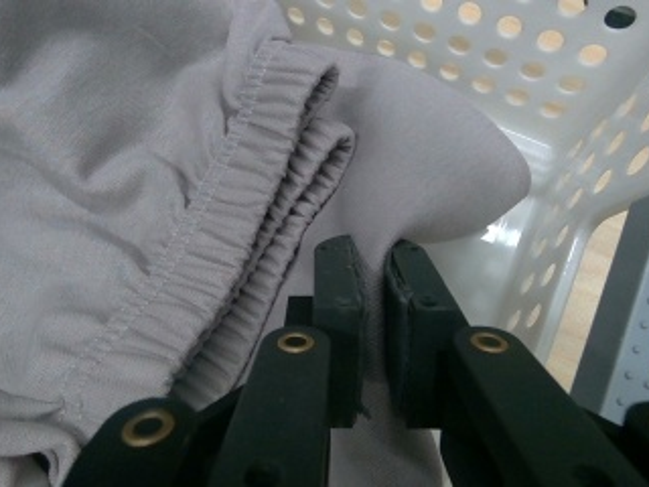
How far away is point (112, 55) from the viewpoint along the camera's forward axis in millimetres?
177

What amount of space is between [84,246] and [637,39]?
211mm

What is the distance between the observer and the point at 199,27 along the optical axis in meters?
0.183

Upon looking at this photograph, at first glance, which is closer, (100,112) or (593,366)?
(593,366)

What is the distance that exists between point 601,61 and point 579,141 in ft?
0.104

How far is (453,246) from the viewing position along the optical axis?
0.187m

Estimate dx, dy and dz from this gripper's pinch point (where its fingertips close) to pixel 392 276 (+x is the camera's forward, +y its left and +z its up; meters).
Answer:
(-0.023, -0.005, 0.000)

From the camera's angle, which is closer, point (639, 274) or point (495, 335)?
point (495, 335)

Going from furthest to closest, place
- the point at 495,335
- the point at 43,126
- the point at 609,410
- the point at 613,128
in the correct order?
the point at 43,126
the point at 613,128
the point at 609,410
the point at 495,335

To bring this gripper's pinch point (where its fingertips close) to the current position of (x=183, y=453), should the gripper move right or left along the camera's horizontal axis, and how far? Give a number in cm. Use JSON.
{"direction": "left", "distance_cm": 2.6}

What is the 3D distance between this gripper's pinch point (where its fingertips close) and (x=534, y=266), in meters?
0.087

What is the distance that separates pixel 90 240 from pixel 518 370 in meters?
0.168

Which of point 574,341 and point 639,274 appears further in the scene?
point 574,341

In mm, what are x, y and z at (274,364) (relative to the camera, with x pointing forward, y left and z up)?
(66, 7, -18)

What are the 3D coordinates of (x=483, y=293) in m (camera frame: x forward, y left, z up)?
(0.181, -0.066, -0.020)

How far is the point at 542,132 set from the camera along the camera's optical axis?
0.190m

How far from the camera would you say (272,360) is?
6.7 cm

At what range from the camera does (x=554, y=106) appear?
0.179 m

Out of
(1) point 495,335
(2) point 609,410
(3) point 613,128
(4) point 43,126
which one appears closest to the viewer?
(1) point 495,335

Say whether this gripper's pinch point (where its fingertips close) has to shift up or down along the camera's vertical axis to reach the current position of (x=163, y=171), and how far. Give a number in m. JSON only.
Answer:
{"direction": "up", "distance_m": 0.035}

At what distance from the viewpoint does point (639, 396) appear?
0.094m

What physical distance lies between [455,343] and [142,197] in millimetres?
147

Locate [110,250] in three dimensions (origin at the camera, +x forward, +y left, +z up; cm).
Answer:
(17.5, 8.5, -0.3)

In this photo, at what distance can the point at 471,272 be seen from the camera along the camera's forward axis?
18.4cm

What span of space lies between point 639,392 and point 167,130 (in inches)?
6.98

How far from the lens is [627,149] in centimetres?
13.3

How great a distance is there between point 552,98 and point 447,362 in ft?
0.483
